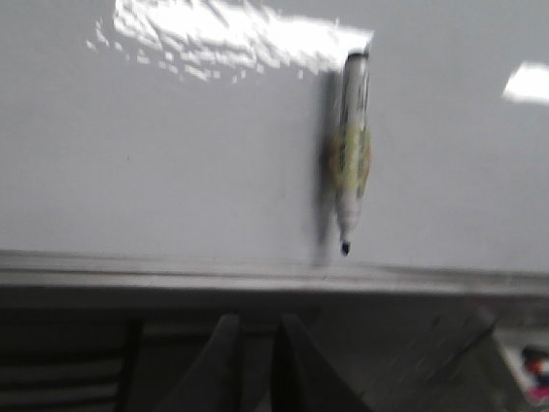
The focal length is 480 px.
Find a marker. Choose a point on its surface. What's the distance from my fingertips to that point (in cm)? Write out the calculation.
Where the fingertips would meet: pixel (260, 350), depth ≈ 11.6 cm
Marker: pixel (351, 159), depth ≈ 29.1 cm
Ahead = object depth − fingertip depth = 29.1 − 11.6 = 17.5 cm
Right of the fingertips ≈ 5.5 cm
Down from the fingertips ≈ -6.6 cm
Total distance = √(ahead² + right² + down²) = √(17.5² + 5.5² + (-6.6)²) = 19.5 cm
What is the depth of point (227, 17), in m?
0.288
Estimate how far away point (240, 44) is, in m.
0.290
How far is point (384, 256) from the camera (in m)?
0.322
